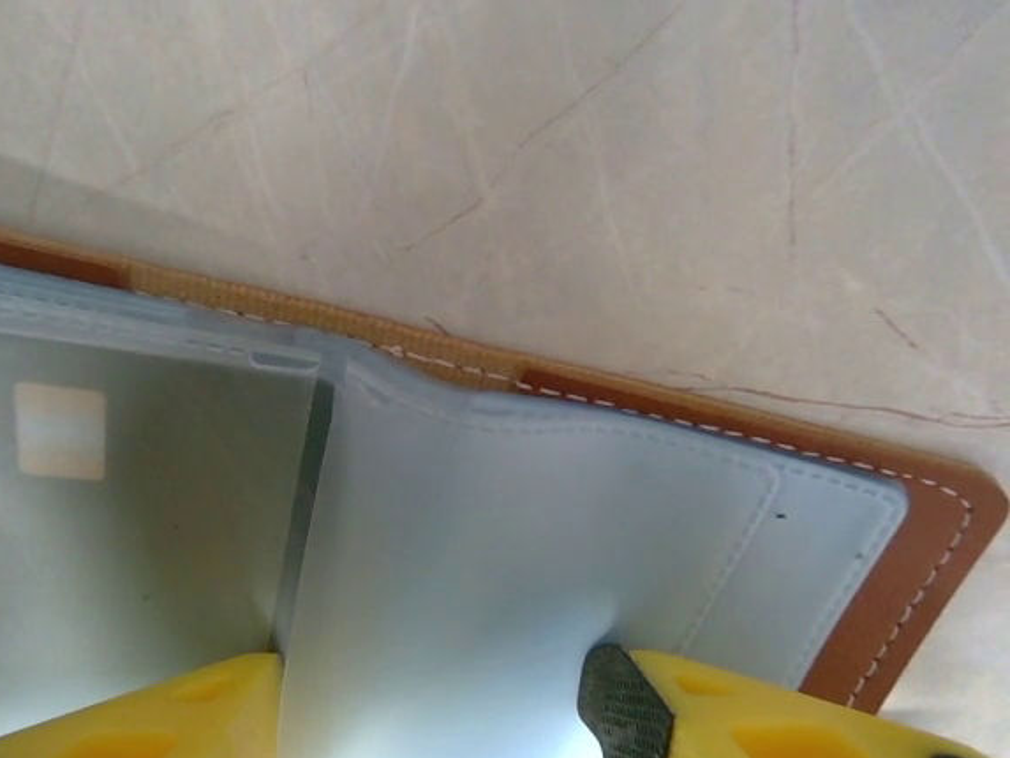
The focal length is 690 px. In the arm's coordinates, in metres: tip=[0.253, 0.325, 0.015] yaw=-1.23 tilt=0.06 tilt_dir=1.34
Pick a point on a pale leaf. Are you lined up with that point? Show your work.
Pale leaf: at (462, 531)
Going straight down, the gripper lands at: (448, 686)
Error right in the image: about 0.002 m
Error up in the image: about 0.027 m
Image right, in the arm's axes = (cos(yaw), sin(yaw)) = (cos(-1.23), sin(-1.23)) = (0.334, -0.942)
Image up, in the arm's axes = (-sin(yaw), cos(yaw)) = (0.942, 0.334)
Move = error right * image right + error up * image up = 0.002 * (0.334, -0.942) + 0.027 * (0.942, 0.334) = (0.026, 0.007) m
New position = tip + move = (0.253, 0.325) + (0.026, 0.007) = (0.279, 0.332) m
Distance to move = sqrt(0.026^2 + 0.007^2) = 0.027 m
Lined up (within 0.02 m)? 0.027 >= 0.02, so no
